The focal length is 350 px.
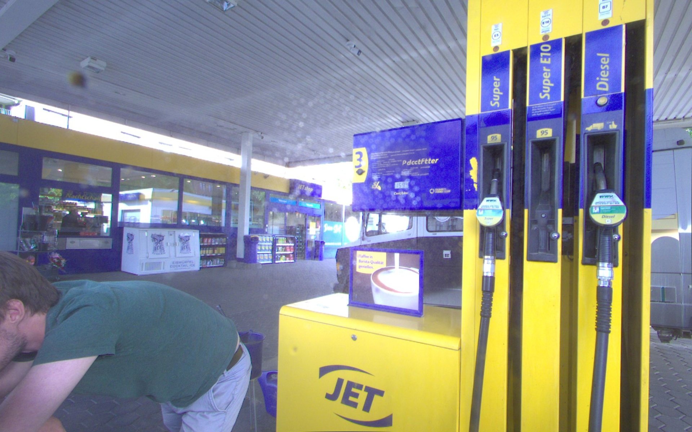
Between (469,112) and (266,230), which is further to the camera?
(266,230)

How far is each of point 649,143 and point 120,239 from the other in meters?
11.3

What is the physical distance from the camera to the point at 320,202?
17508 millimetres

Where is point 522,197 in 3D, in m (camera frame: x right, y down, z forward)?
(0.56, -0.08, 1.12)

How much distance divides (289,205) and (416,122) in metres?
14.5

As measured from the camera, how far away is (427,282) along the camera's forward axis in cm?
551

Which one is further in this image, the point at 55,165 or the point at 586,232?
the point at 55,165

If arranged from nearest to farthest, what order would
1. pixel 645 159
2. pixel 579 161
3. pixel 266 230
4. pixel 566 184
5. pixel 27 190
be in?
1. pixel 579 161
2. pixel 566 184
3. pixel 645 159
4. pixel 27 190
5. pixel 266 230

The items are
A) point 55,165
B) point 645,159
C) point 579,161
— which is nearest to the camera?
point 579,161

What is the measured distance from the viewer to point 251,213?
499 inches

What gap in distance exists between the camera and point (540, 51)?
108 cm

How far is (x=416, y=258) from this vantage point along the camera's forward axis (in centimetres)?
562

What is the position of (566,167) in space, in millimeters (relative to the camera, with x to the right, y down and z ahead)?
(708, -169, 1139)

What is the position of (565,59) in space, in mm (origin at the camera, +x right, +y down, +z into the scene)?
(785, -561, 1269)

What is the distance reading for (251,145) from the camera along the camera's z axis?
12.5 meters

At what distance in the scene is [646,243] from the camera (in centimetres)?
111

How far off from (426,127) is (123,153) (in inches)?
424

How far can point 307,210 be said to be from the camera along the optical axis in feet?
54.5

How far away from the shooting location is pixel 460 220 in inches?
54.5

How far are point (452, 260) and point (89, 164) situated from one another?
1019cm

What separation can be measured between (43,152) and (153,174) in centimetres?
319

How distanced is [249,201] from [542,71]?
1206 centimetres
